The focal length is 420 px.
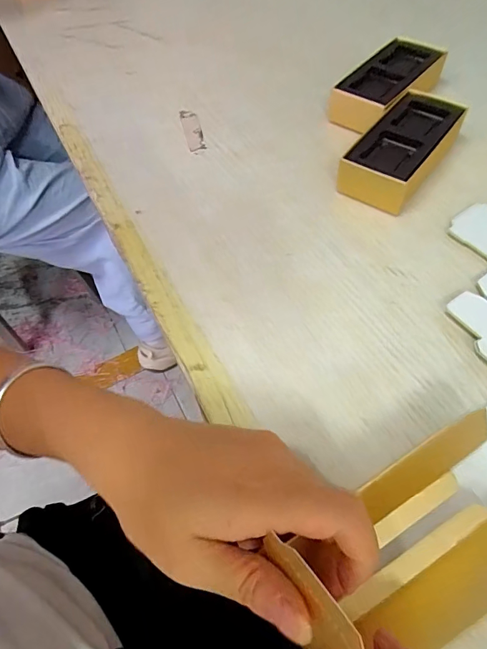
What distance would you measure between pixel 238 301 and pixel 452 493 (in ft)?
0.571

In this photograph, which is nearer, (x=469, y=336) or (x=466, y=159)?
(x=469, y=336)

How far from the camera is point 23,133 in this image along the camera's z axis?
31.70 inches

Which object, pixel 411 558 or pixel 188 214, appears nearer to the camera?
pixel 411 558

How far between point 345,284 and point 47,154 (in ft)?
2.609

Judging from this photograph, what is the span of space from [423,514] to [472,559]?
27 millimetres

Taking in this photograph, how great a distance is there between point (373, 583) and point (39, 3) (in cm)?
78.5

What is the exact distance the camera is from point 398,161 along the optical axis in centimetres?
32.3

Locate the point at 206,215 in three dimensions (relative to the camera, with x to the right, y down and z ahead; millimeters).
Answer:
(-31, -90, 345)

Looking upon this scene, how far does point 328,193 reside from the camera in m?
0.344

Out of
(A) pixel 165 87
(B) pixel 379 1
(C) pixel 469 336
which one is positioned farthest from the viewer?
(B) pixel 379 1

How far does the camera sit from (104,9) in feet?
1.786

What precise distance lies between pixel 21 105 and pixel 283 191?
0.711m

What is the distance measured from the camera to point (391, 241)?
31.2cm

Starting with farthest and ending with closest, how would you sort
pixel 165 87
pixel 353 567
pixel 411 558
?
pixel 165 87 > pixel 411 558 > pixel 353 567

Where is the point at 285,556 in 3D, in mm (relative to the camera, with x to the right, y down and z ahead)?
(16, 86, 156)

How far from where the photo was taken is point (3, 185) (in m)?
0.703

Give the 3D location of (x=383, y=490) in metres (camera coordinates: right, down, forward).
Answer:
(0.068, 0.081, 0.203)

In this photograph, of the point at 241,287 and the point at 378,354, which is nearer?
the point at 378,354

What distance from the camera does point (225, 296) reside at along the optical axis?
302mm

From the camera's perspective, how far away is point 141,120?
0.405m

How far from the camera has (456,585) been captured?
0.184 metres

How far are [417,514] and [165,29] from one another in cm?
56.9
